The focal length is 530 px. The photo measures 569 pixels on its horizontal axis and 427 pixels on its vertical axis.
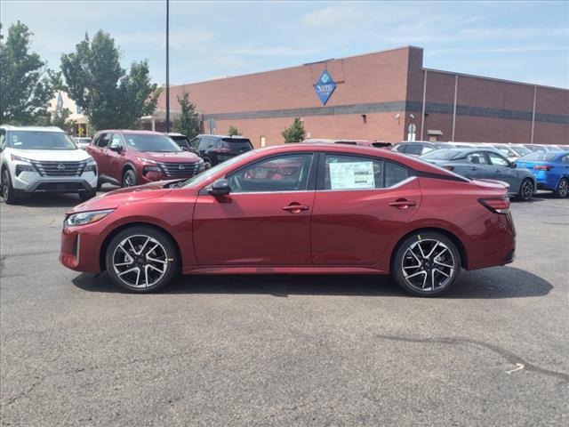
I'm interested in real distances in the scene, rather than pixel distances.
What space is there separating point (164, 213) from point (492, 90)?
42.0m

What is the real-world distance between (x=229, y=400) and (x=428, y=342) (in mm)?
1753

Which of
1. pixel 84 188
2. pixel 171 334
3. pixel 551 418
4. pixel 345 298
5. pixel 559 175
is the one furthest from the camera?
pixel 559 175

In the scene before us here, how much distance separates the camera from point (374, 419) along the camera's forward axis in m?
3.00

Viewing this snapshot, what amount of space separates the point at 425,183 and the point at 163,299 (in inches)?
114

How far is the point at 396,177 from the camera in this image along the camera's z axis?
5.46 meters

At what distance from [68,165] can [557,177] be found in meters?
14.5

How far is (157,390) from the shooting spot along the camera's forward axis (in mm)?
3330

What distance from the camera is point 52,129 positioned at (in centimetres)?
1350

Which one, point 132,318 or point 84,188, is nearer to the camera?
point 132,318

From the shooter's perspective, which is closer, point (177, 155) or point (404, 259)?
point (404, 259)

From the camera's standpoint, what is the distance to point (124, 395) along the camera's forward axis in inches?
128

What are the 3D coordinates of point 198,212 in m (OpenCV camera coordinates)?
(-0.86, -0.01, 5.27)

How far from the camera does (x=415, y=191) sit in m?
5.37

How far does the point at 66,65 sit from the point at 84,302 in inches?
1384

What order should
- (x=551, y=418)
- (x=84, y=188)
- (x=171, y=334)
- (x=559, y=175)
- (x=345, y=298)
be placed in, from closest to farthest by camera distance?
(x=551, y=418) < (x=171, y=334) < (x=345, y=298) < (x=84, y=188) < (x=559, y=175)

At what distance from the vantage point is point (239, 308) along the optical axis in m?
4.92

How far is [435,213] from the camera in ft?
17.3

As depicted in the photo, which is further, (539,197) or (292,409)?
(539,197)

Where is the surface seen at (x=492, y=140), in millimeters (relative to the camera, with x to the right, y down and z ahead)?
(16822, -5872, 42781)

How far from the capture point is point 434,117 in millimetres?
37938

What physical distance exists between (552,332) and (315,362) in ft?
7.03

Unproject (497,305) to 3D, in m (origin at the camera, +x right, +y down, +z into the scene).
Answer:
(2.08, 0.90, 5.15)
